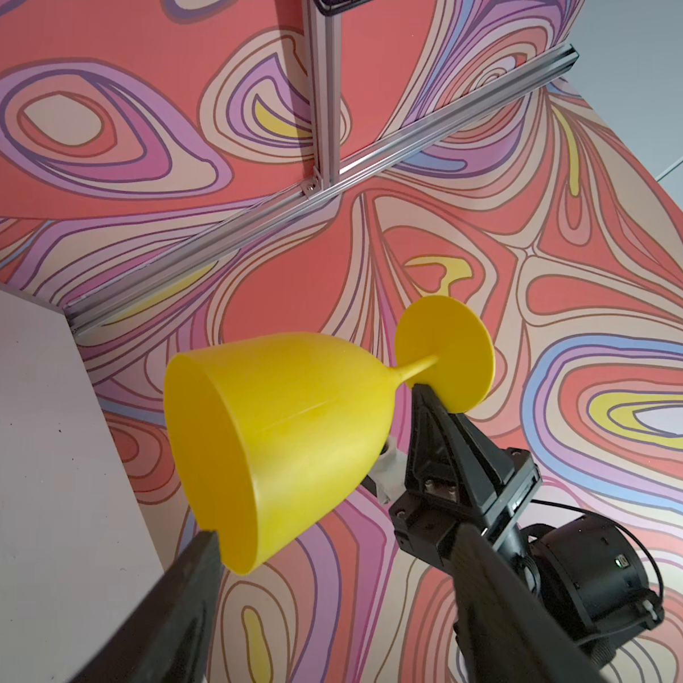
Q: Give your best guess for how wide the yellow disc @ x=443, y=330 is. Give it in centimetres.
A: about 7.0 cm
